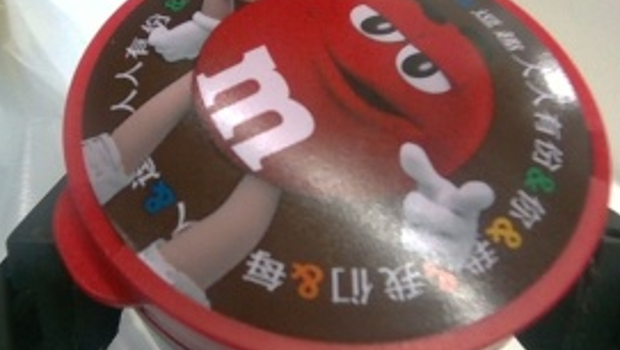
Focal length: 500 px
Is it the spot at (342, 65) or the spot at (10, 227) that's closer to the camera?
spot at (342, 65)
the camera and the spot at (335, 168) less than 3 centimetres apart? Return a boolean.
false
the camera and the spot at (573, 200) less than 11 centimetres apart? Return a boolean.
true
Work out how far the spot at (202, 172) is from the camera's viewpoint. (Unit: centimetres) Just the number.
6.1
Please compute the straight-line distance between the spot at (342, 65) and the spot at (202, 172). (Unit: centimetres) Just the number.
2.7
